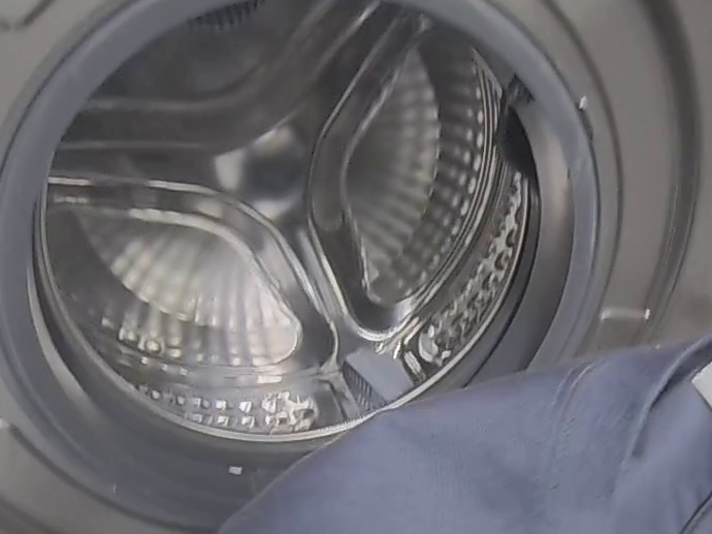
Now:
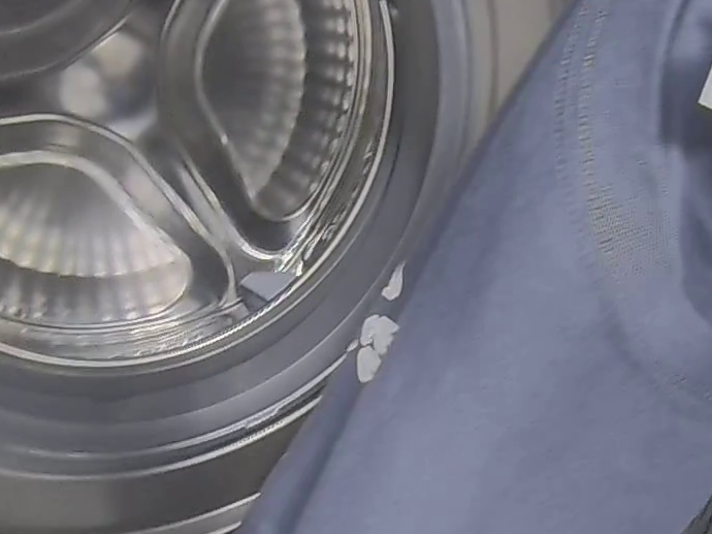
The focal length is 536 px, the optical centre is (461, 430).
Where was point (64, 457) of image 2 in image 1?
[203, 518]
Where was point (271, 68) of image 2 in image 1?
[399, 162]
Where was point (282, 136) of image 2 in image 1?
[400, 225]
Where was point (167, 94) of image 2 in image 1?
[312, 188]
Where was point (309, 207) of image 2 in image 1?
[416, 295]
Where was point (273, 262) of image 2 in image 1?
[376, 344]
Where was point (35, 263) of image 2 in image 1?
[169, 311]
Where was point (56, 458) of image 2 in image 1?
[196, 518]
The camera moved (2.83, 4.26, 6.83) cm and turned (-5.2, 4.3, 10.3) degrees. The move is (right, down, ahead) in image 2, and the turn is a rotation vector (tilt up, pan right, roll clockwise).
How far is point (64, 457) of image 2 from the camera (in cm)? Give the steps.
Match in image 1: (203, 518)
Lens distortion: too large to triangulate
Depth by eye ≈ 23.3 cm
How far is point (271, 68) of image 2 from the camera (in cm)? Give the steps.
Match in image 1: (399, 162)
Lens distortion: too large to triangulate
Depth by eye ≈ 42.6 cm
